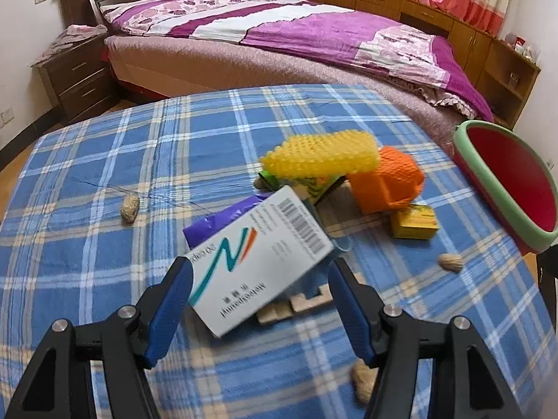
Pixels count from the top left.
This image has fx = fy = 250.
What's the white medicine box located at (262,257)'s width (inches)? Approximately 1.9 inches.
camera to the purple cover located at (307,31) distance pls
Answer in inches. Approximately 29.1 inches.
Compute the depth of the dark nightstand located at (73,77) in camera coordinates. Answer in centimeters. Approximately 103.4 centimeters.
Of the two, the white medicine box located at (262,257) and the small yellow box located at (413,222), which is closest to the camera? The white medicine box.
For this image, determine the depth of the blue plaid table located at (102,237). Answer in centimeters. Approximately 17.5 centimeters.
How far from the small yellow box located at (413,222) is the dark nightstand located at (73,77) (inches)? Approximately 65.3 inches.
